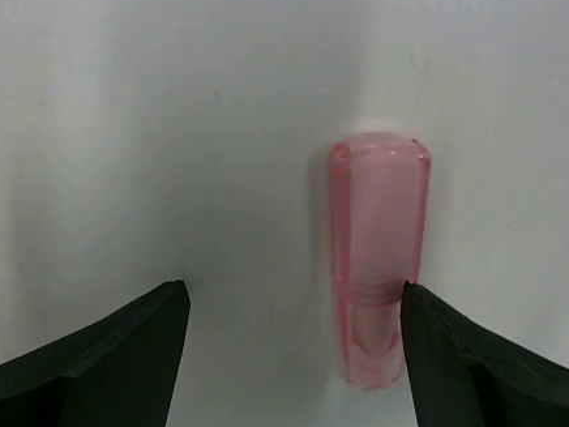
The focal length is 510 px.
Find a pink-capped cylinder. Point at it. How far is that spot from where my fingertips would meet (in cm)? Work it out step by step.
Where the fingertips would meet: pixel (289, 295), depth ≈ 14.9 cm
Pink-capped cylinder: pixel (379, 171), depth ≈ 13.4 cm
Forward = object depth − fingertip depth = 13.4 − 14.9 = -1.5 cm
Right of the fingertips ≈ 2.4 cm
Down from the fingertips ≈ -3.4 cm
Total distance = √(forward² + right² + down²) = √((-1.5)² + 2.4² + (-3.4)²) = 4.4 cm
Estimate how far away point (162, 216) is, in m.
0.14
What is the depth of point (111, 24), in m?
0.12
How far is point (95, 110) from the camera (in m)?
0.13
